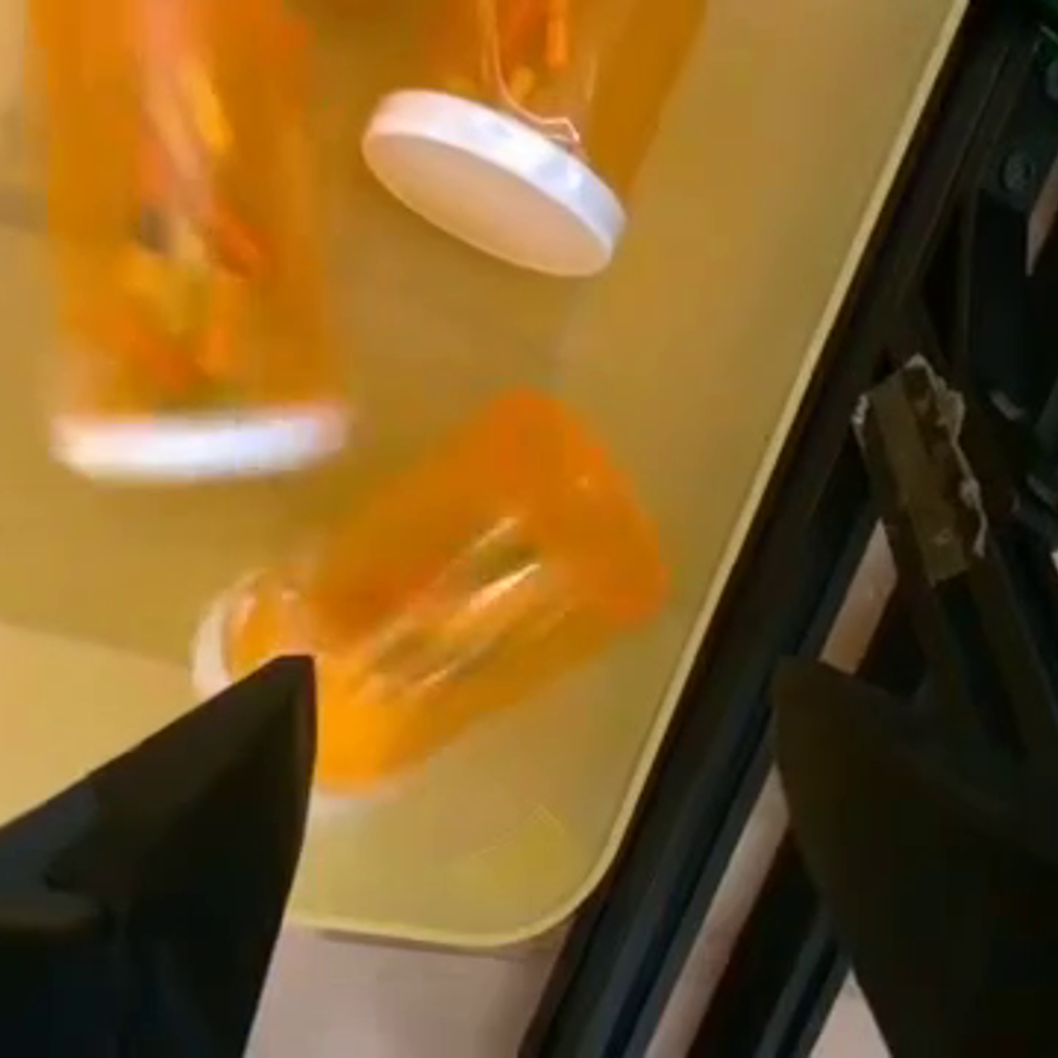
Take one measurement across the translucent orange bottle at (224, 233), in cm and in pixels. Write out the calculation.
Physical size ≈ 4.4 cm
Edge pixels: (55, 242), (320, 229)
Apparent size = √((320 − 55)² + (242 − 229)²) = 265 px
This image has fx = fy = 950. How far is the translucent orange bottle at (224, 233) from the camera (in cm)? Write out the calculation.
Distance = focal length × physical size ÷ apparent size = 950 × 4.4 ÷ 265 = 15.8 cm
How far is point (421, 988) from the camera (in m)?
0.223
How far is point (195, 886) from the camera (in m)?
0.070
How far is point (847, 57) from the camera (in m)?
0.198
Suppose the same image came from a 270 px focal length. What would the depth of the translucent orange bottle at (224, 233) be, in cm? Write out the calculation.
Distance = focal length × physical size ÷ apparent size = 270 × 4.4 ÷ 265 = 4.5 cm
